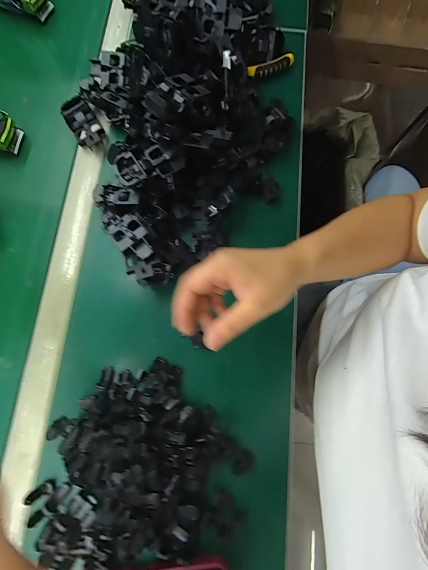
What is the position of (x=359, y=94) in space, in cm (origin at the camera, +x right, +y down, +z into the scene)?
(65.3, -85.8, 116.9)

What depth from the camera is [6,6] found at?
0.42 metres

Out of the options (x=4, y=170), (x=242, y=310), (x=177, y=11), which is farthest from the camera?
(x=4, y=170)

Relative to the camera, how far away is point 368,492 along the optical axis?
0.654 feet

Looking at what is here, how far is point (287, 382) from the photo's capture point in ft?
1.10

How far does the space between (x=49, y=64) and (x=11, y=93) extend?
0.256ft

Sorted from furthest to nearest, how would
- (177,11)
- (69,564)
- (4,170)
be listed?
1. (4,170)
2. (177,11)
3. (69,564)

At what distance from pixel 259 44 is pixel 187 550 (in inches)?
26.56

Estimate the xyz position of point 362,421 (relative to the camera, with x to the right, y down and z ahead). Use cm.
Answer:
(13.3, 12.2, 23.4)

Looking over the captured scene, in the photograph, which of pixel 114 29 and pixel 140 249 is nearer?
pixel 140 249

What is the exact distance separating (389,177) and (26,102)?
801 millimetres

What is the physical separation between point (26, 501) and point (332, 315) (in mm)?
478

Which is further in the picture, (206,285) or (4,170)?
(4,170)

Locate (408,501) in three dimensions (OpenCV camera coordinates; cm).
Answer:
(12.0, 13.4, 16.1)

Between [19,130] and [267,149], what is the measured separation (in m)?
0.37

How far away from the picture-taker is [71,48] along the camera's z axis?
436 millimetres

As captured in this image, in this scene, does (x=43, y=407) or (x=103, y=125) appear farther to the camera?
(x=103, y=125)

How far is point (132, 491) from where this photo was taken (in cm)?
27.8

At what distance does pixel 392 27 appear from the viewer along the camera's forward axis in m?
0.63

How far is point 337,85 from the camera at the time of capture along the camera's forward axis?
28.94 inches

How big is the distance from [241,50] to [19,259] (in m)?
0.45

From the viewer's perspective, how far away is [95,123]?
395 millimetres

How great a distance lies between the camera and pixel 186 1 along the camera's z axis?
1.191 feet
